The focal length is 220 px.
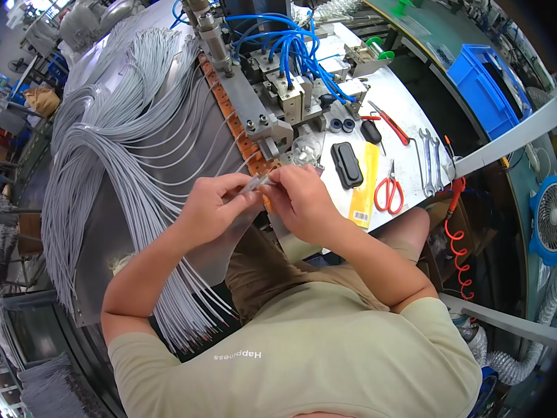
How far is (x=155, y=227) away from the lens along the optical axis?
1.153ft

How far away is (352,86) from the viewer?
39.8cm

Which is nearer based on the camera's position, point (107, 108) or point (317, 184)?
point (317, 184)

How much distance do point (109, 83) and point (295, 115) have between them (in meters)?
0.670

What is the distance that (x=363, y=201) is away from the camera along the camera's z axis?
464 mm

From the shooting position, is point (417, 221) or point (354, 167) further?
point (417, 221)

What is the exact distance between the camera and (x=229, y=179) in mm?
262

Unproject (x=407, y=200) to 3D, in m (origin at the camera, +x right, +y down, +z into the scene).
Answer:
(0.319, -0.021, 0.461)

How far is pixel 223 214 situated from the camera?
0.832 ft

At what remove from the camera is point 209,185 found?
0.811ft

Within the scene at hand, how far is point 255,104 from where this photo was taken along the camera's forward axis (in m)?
0.293

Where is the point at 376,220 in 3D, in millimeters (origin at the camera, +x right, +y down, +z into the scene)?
(228, 26, 462)

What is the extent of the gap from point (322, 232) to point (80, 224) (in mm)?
529

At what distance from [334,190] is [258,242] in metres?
0.245

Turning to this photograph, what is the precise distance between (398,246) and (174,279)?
1.938 feet

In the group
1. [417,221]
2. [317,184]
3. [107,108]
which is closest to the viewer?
[317,184]

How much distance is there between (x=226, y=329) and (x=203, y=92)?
491 mm

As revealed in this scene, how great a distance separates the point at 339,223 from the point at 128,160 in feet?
1.253

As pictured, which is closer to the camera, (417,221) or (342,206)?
(342,206)

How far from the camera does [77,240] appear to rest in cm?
34.3

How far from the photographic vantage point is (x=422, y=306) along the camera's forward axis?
9.66 inches

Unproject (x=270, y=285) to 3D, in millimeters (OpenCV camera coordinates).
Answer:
(-17, 190, 506)

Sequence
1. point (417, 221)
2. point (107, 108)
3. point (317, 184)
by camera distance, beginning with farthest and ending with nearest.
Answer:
point (417, 221)
point (107, 108)
point (317, 184)
